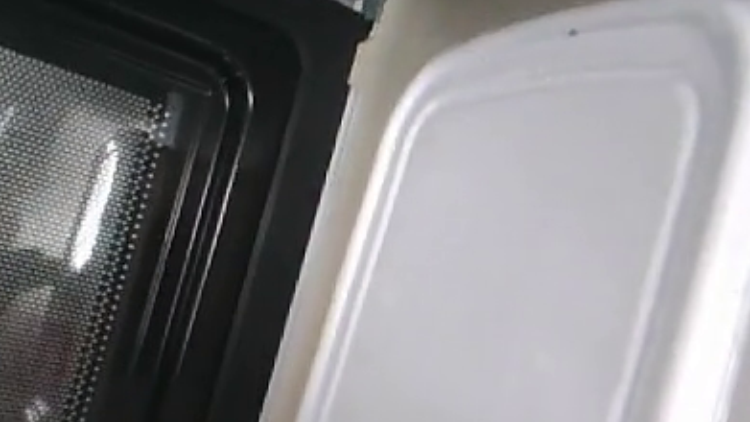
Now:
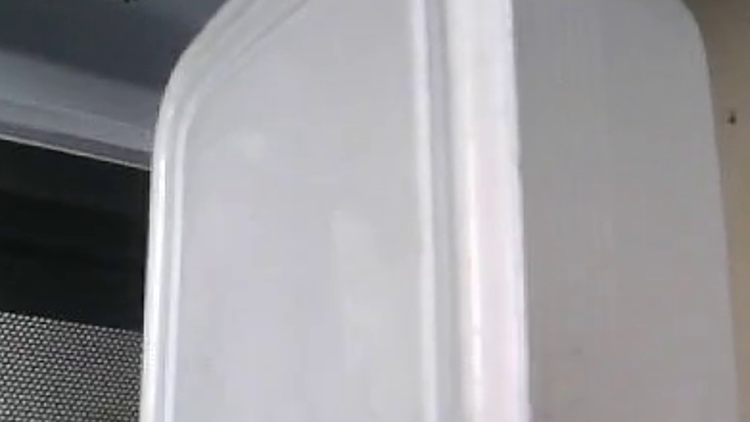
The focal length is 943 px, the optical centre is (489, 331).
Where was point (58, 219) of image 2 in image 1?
out of view
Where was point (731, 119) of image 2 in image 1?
out of view
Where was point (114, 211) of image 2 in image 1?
out of view
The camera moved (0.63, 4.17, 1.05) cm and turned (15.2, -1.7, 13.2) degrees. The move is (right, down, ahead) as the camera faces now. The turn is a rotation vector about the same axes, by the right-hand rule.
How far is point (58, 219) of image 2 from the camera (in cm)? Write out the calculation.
Same point in image 1: out of view, so can't triangulate
Estimated depth ≈ 35.8 cm
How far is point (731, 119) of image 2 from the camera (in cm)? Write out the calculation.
Same point in image 1: out of view, so can't triangulate
Estimated depth ≈ 22.9 cm
